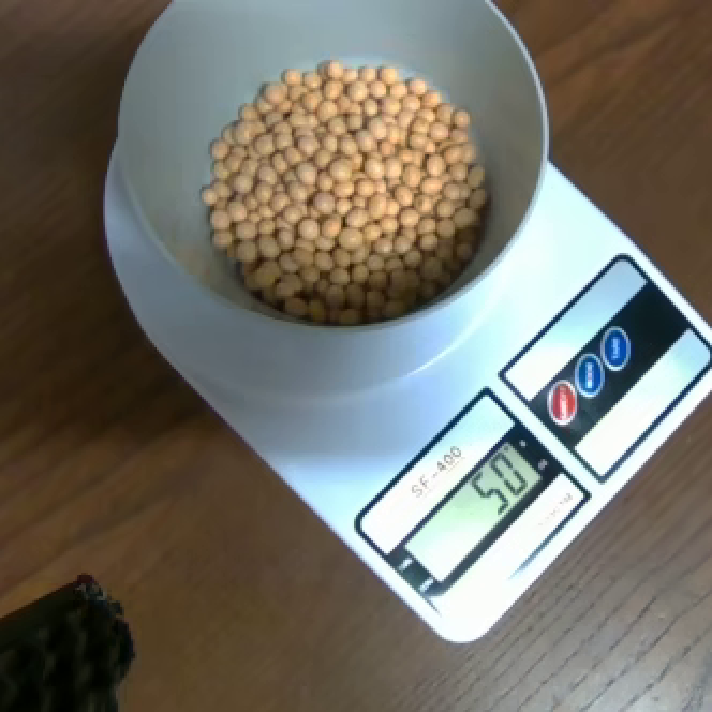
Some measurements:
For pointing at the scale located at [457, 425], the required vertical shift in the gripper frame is down.
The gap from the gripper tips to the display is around 15 centimeters.
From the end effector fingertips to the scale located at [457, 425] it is 15 centimeters.
